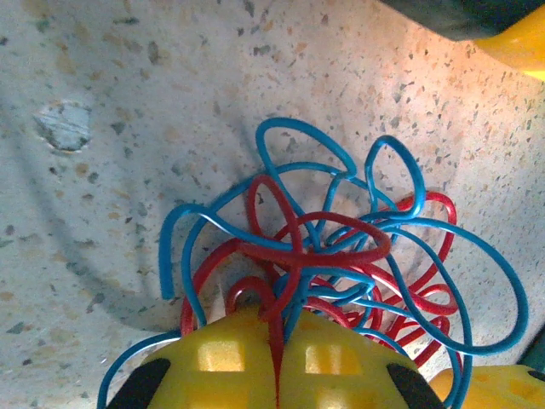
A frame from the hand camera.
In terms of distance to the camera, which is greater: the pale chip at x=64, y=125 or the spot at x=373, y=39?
The spot at x=373, y=39
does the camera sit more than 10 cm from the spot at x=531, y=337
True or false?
True
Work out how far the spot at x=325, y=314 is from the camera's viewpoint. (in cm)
Around 9.7 cm
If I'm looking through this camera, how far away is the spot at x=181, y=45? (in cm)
Around 6.2 cm
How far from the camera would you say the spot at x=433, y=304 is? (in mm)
Around 114 mm
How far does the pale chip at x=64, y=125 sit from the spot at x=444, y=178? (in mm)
Around 118 mm
